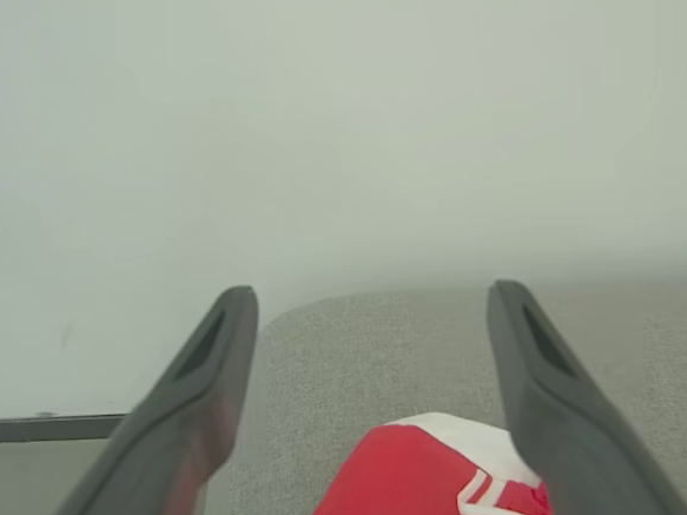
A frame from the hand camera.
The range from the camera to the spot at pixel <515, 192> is 49 cm.
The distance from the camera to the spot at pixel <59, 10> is 40 cm.
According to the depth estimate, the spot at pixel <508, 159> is 47 cm from the camera.
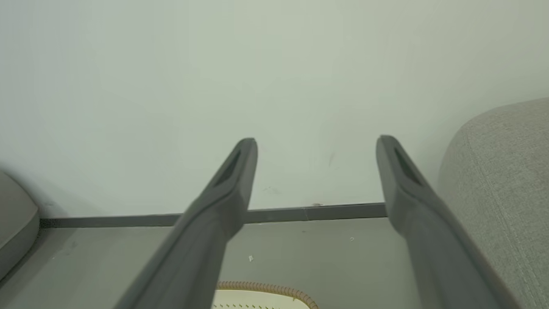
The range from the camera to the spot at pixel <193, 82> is 59 cm.
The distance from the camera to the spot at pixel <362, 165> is 61 cm.
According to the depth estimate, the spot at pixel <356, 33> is 45 cm from the camera.
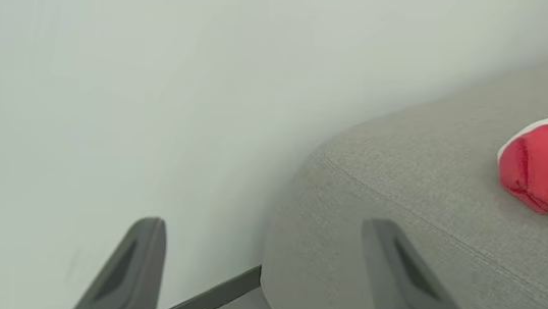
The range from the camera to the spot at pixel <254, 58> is 54 cm.
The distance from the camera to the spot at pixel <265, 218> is 70 cm.
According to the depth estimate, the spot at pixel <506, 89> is 67 cm from the camera.
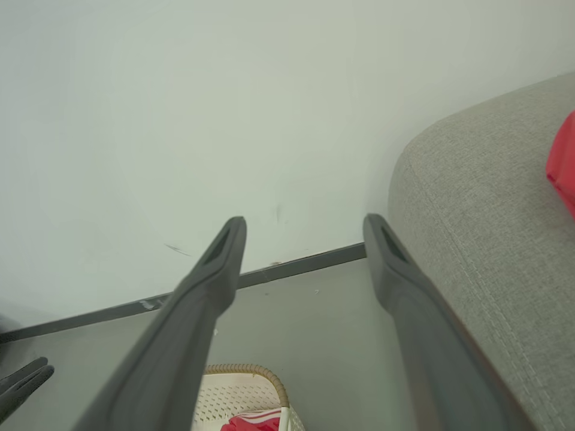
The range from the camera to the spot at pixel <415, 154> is 31 cm.
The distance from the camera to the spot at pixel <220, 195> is 54 cm.
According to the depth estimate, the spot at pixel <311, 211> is 56 cm from the camera.
